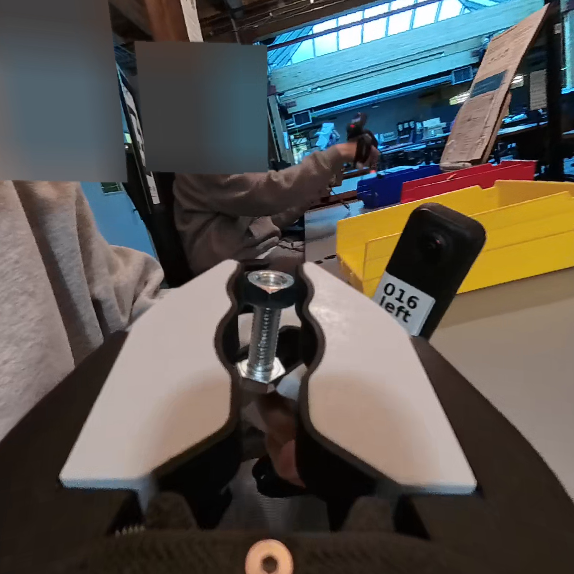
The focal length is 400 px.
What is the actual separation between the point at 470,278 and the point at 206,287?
1.617ft

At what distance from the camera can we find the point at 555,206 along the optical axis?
1.646 ft

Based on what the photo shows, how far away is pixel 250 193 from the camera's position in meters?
1.036

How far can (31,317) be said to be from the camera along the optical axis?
261mm

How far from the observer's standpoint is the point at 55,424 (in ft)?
0.231

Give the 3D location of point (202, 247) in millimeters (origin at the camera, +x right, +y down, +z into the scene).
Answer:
(-257, -115, 1195)

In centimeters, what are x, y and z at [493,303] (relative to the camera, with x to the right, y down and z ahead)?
(24.7, 2.1, 49.4)

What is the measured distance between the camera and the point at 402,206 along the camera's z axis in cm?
70.1

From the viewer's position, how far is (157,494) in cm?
6.2

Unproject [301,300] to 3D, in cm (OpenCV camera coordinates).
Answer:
(0.4, 0.4, 11.9)

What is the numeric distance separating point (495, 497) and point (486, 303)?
1.580ft

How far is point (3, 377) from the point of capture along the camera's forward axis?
236 mm

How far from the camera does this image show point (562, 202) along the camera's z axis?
50.1 centimetres

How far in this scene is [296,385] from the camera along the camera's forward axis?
14.3 cm
